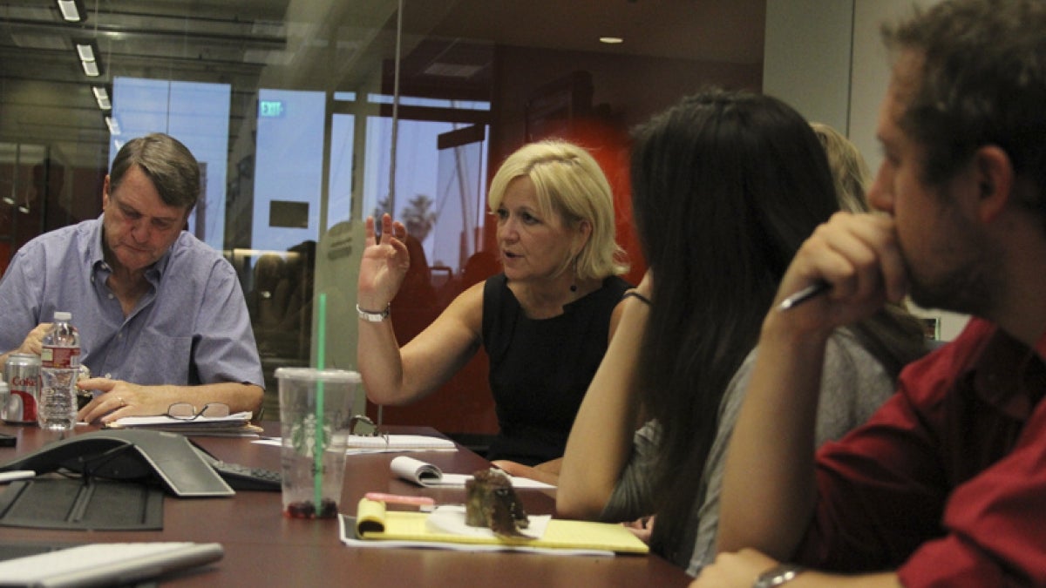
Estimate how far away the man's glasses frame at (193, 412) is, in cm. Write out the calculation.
Opposite edges: (166, 412), (230, 412)
Physical size ≈ 13.7 cm
Apparent size = 230 − 166 = 64 px
Focal length ≈ 1130 px
Depth = focal length × physical size ÷ apparent size = 1130 × 13.7 ÷ 64 = 241.9 cm
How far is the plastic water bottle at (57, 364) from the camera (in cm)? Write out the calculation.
Opposite edges: (62, 311), (57, 431)
Physical size ≈ 24.0 cm
Apparent size = √((62 − 57)² + (431 − 311)²) = 120 px
Depth = focal length × physical size ÷ apparent size = 1130 × 24.0 ÷ 120 = 226.0 cm
